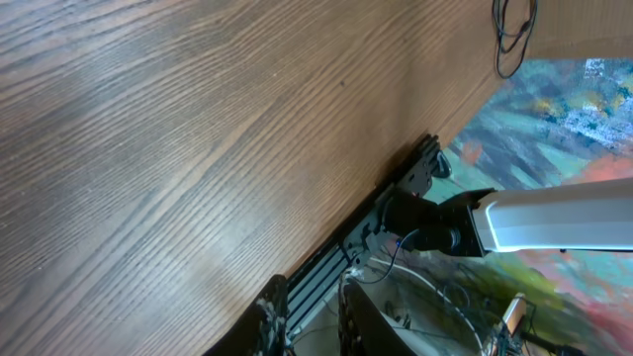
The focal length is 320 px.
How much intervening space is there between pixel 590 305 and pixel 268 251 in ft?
4.255

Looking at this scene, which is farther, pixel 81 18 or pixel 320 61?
pixel 320 61

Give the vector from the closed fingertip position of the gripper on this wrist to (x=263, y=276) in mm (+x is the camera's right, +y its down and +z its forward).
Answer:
(-65, 86, 297)

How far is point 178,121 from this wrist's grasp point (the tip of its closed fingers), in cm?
24.1

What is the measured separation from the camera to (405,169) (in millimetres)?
495

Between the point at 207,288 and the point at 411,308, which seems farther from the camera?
the point at 411,308

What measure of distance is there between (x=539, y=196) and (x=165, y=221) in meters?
0.353

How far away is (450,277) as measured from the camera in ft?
5.510

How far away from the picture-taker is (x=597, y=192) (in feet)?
0.868

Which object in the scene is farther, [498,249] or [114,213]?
[498,249]

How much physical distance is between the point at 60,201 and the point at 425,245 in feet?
1.214

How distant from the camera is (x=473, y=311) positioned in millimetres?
1218

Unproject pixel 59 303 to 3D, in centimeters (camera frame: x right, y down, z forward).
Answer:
(-21.1, 10.2, 26.0)

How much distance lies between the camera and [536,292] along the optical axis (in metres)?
1.279

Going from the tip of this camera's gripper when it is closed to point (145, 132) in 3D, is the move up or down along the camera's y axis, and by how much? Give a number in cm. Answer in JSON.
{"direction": "up", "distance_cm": 7.3}

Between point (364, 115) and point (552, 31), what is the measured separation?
0.558m

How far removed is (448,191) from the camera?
1281 mm

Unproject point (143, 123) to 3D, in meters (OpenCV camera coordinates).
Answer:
(-0.145, -0.046, 0.267)

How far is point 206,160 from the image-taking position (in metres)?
0.310

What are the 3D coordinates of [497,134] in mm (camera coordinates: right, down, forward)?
(541, -130, 957)

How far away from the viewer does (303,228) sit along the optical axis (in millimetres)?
415

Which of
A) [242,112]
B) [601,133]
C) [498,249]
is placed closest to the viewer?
[242,112]

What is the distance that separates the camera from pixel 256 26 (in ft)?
1.010

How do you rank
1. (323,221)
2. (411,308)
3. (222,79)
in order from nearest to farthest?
(222,79) → (323,221) → (411,308)

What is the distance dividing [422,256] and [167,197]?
1671 mm

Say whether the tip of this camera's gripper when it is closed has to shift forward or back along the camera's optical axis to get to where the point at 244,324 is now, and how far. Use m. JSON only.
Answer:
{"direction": "back", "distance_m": 0.031}

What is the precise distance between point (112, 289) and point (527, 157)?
41.02 inches
